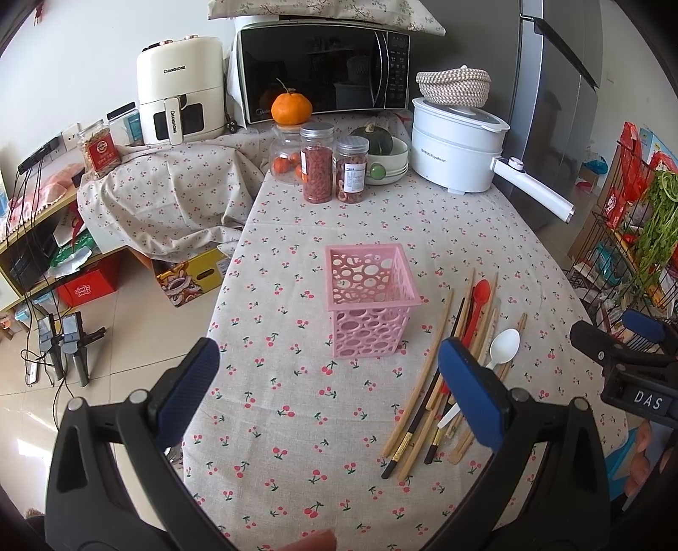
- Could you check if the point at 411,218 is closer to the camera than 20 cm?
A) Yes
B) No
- B)
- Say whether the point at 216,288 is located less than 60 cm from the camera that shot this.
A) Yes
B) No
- B)
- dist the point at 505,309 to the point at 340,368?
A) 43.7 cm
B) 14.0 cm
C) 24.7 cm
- C)
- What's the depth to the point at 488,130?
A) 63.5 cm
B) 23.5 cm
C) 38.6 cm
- C)
